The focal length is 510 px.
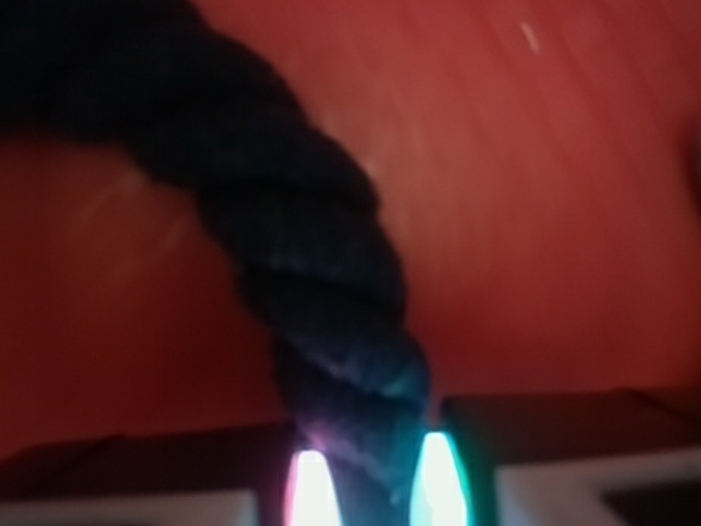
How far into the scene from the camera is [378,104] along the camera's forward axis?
2.85 inches

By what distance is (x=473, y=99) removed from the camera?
7.4cm

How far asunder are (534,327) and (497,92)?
0.037m

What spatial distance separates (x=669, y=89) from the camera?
78mm

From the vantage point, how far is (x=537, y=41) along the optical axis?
7.4 centimetres

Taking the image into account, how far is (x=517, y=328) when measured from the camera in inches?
3.13

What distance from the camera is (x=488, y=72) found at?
7.4 centimetres

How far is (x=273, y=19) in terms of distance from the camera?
0.069m

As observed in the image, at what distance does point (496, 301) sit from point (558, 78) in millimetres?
36

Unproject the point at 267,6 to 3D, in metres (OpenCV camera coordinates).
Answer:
(-0.011, -0.035, 0.069)

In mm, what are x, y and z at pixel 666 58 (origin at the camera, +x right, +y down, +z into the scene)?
(51, -33, 77)

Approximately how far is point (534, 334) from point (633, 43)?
49mm

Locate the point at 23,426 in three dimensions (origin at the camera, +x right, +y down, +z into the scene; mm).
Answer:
(-48, 24, 72)

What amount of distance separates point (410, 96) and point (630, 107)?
0.119 ft

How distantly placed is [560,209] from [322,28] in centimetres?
4.5

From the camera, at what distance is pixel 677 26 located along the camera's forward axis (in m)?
0.076

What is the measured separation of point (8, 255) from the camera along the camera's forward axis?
0.070m
